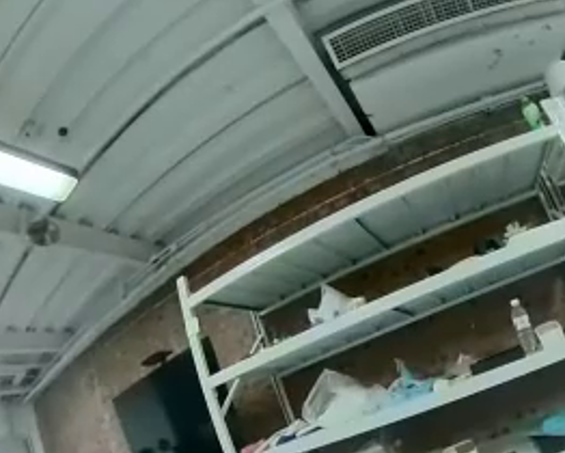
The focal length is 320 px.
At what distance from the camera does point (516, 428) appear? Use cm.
Somewhere near 115.4 centimeters.

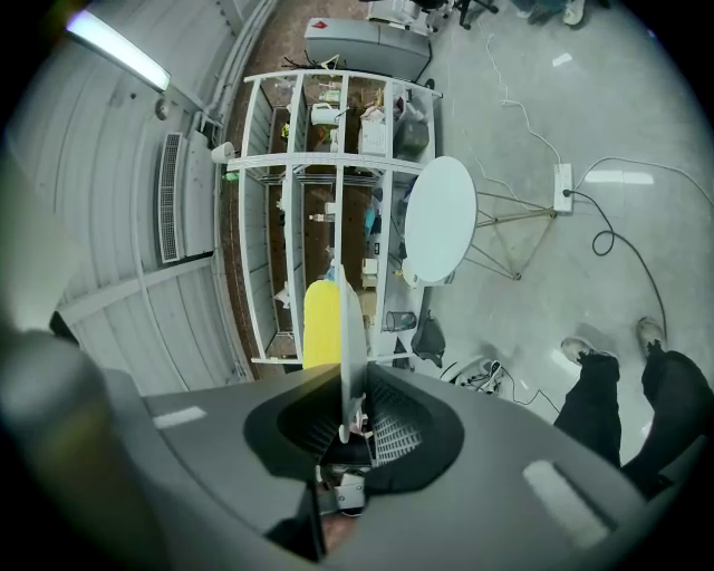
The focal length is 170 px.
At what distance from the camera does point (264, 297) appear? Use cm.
Somewhere near 181.0 centimeters.

